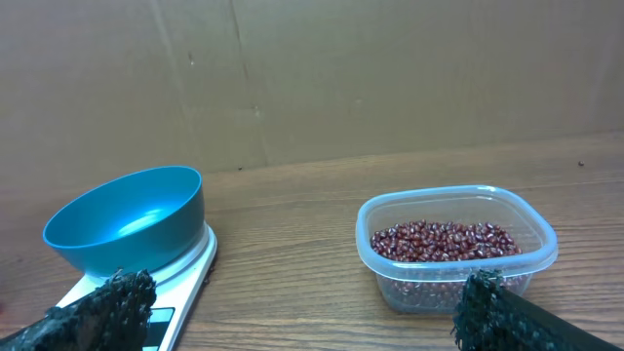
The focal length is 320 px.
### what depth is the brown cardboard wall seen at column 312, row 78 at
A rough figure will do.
57 centimetres.

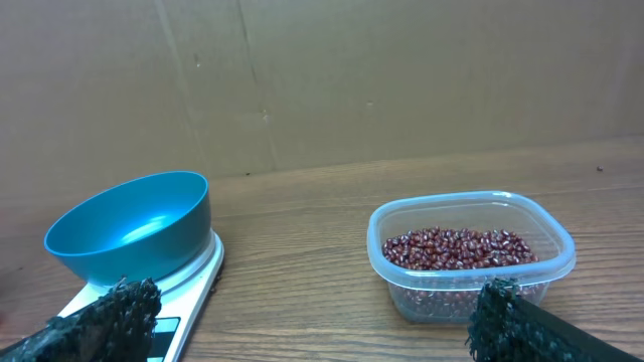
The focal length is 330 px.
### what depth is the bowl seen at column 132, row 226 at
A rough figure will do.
42 centimetres.

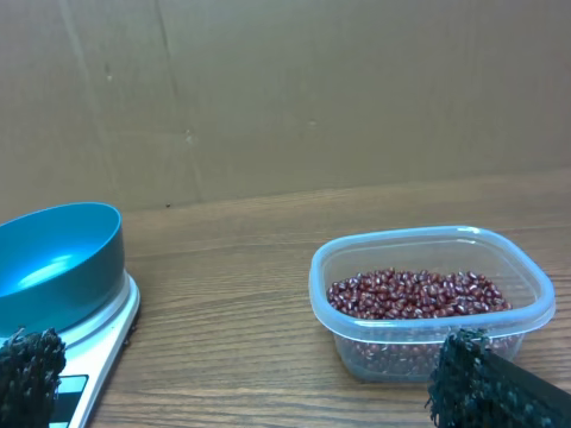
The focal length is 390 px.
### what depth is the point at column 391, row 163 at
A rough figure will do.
61 centimetres.

